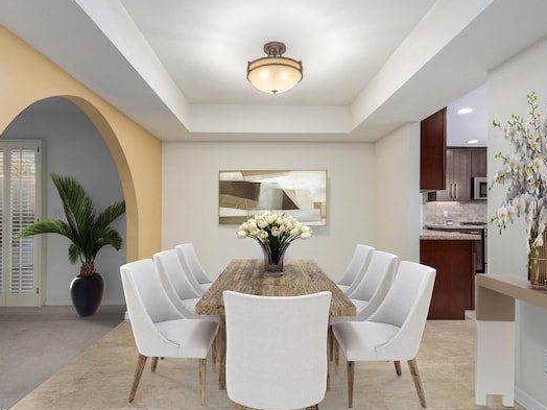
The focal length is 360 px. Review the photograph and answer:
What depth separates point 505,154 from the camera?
8.54 feet

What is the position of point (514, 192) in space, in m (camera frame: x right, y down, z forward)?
(1.28, -0.07, 1.97)

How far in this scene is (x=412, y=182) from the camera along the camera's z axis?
13.7ft

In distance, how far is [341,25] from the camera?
2.71 metres

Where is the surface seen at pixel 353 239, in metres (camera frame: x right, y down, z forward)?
(1.16, 0.51, 5.33)

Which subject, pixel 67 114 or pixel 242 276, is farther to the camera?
pixel 67 114

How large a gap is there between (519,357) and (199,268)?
2.87m

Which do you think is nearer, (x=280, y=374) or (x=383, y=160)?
(x=280, y=374)

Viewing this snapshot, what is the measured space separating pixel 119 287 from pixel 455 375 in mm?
4164

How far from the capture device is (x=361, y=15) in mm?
2578

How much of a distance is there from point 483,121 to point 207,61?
15.0 feet

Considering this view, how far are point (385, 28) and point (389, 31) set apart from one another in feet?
0.22

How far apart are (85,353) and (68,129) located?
318 cm

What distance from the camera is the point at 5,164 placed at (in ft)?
15.7

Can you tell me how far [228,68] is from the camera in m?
3.48

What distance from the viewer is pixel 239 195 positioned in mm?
5239

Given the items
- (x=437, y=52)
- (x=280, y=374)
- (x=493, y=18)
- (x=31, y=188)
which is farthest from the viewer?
(x=31, y=188)

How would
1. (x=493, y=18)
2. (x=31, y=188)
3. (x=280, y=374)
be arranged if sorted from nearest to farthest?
(x=280, y=374) → (x=493, y=18) → (x=31, y=188)

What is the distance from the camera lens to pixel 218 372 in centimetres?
280

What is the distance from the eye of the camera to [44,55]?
2.45 metres

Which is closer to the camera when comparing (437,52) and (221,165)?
(437,52)

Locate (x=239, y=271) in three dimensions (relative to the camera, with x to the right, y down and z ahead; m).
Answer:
(-0.29, 0.56, 3.06)

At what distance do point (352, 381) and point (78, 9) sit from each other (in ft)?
8.61
